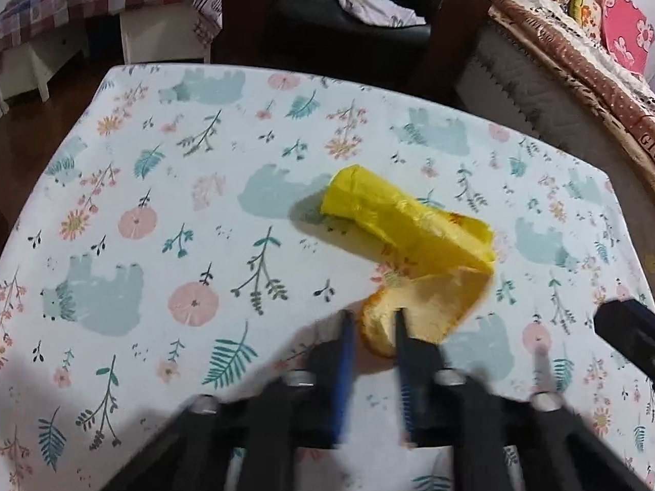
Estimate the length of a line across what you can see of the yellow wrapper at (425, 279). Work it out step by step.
Physical span ≈ 7.6 cm
Edge pixels: (394, 186), (445, 336)
Span in the image = √((445 − 394)² + (336 − 186)²) = 158 px
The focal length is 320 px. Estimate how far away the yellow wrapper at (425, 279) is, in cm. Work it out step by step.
Depth = focal length × physical span / span in the image = 320 × 7.6 / 158 = 15.4 cm
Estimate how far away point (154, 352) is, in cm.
10.3
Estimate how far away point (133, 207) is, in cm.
13.2
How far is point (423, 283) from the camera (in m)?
0.14
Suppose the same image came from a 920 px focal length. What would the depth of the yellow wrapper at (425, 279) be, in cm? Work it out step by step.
Depth = focal length × physical span / span in the image = 920 × 7.6 / 158 = 44.3 cm
